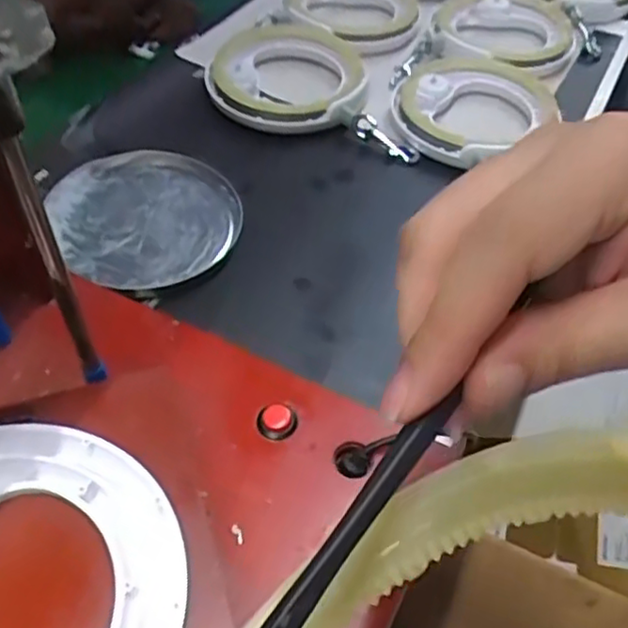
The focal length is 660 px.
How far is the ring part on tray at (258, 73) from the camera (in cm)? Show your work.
Opposite edges: (204, 80), (368, 80)
Real size ≈ 13.5 cm
Apparent size = 368 - 204 = 164 px
Depth = focal length * real size / apparent size = 660 * 13.5 / 164 = 54.3 cm
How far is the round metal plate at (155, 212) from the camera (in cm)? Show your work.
Opposite edges: (46, 214), (242, 214)
Real size ≈ 13.4 cm
Apparent size = 242 - 46 = 196 px
Depth = focal length * real size / apparent size = 660 * 13.4 / 196 = 45.1 cm
